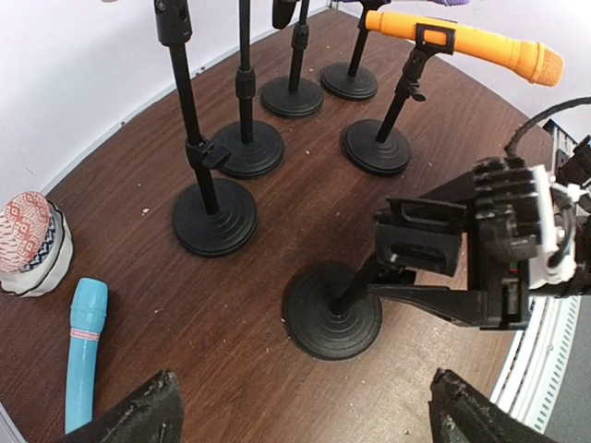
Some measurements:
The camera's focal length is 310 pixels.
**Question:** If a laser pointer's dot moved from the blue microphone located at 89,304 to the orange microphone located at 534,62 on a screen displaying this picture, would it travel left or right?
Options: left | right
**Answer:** right

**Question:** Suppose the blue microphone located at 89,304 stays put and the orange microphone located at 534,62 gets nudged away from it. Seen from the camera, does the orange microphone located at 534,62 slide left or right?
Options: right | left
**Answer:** right

